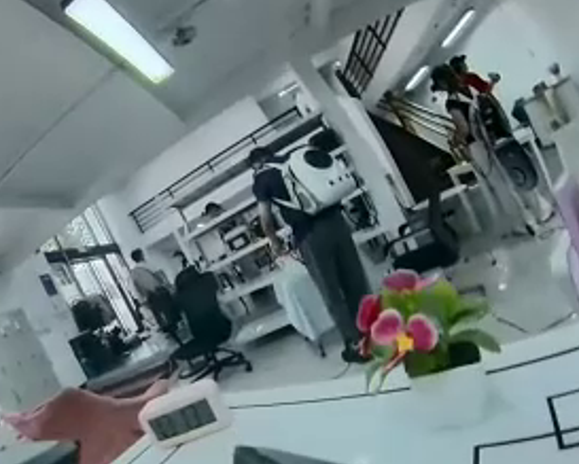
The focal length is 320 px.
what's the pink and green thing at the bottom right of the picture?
a potted flower
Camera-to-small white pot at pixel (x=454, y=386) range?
Looking through the camera, the small white pot at pixel (x=454, y=386) is about 0.25 m away.
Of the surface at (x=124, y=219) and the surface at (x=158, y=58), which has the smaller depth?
Comparing the surface at (x=124, y=219) and the surface at (x=158, y=58), the smaller distance from the camera belongs to the surface at (x=158, y=58).
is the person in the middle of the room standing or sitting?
standing
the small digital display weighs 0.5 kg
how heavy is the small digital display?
0.5 kg
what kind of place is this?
an indoor office or workshop
